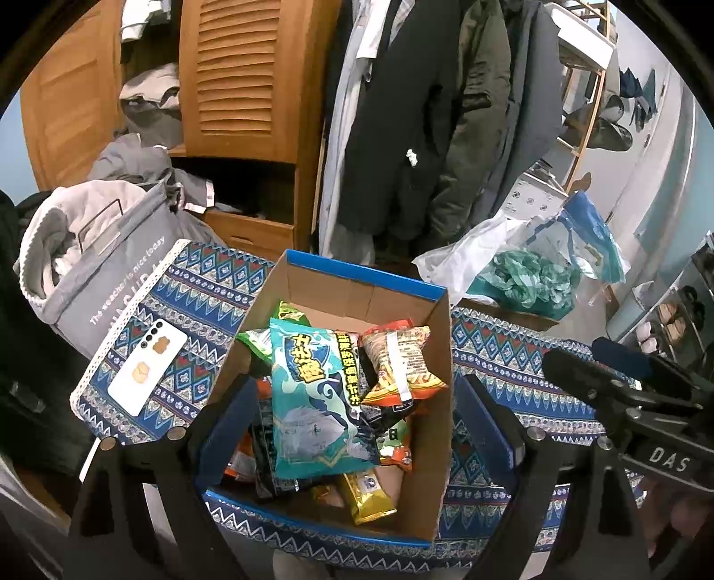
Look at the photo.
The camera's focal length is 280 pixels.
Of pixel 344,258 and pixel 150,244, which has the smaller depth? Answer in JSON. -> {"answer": "pixel 150,244"}
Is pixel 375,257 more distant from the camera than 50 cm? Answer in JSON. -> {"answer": true}
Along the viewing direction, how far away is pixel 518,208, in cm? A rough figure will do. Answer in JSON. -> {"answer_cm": 70}
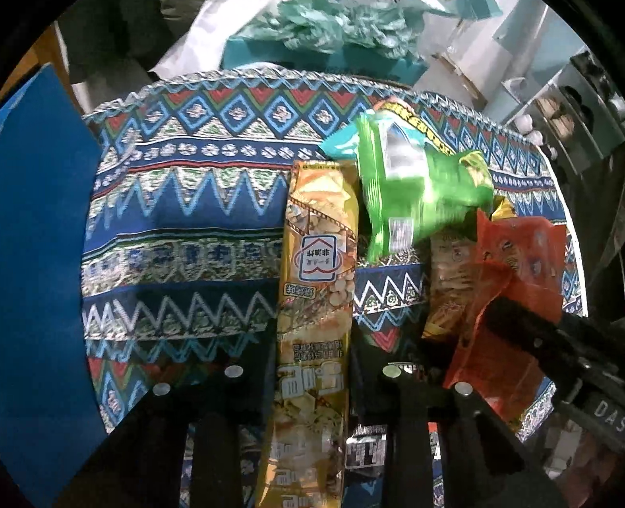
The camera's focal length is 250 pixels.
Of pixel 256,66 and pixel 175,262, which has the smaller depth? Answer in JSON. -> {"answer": "pixel 175,262"}
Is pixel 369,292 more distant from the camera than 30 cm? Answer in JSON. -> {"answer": false}
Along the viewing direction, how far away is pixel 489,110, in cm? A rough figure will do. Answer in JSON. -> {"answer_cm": 85}
